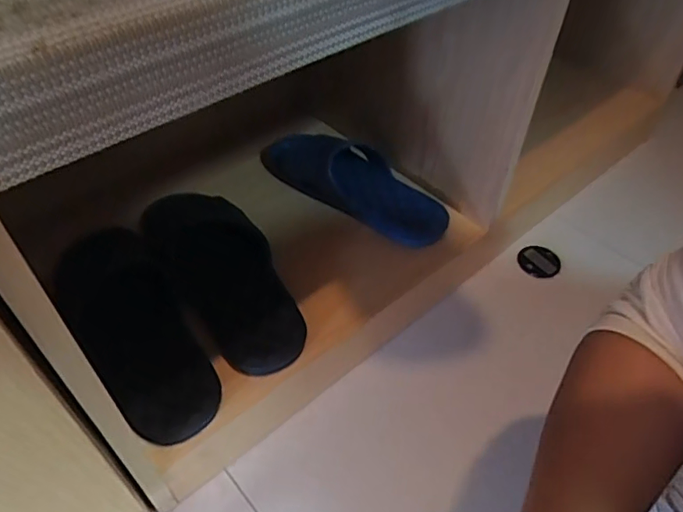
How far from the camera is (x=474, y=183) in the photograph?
69.7cm

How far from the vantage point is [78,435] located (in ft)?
1.123

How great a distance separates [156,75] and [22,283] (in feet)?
0.403

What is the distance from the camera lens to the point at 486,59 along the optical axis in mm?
625

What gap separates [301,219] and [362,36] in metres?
0.360

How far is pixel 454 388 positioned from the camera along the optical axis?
63.2 centimetres

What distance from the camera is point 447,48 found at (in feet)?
1.867

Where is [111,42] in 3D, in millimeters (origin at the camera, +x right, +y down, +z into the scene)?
(-97, -90, 222)

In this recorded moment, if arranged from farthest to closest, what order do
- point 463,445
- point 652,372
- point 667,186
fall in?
1. point 667,186
2. point 463,445
3. point 652,372

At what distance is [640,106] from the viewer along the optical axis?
35.97 inches

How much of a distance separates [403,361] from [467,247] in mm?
173

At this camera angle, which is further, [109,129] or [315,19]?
[315,19]

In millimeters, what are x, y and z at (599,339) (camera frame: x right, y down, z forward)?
(148, 48, 302)

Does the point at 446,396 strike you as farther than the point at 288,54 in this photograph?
Yes

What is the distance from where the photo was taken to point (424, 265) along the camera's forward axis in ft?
2.139

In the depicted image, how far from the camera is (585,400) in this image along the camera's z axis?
282 mm

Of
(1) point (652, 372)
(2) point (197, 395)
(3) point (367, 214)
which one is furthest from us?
(3) point (367, 214)

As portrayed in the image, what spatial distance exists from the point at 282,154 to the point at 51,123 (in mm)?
497

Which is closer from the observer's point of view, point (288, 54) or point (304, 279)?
point (288, 54)

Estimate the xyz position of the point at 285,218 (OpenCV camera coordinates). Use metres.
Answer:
(-0.070, -0.047, 0.653)

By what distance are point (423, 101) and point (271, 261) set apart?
29.9cm

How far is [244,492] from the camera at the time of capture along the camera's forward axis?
530 mm

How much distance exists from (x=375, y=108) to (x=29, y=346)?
1.773 ft
